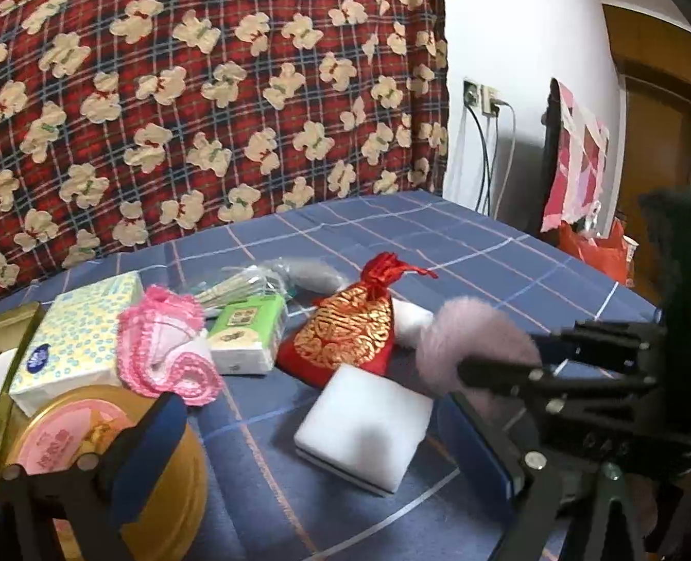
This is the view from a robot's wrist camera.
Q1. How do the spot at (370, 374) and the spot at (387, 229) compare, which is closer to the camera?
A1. the spot at (370, 374)

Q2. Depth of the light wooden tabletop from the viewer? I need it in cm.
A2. not in view

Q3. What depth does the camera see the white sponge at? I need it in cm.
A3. approximately 13.7 centimeters

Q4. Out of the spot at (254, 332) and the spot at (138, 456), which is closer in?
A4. the spot at (138, 456)

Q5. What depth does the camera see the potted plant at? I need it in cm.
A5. no potted plant in this image

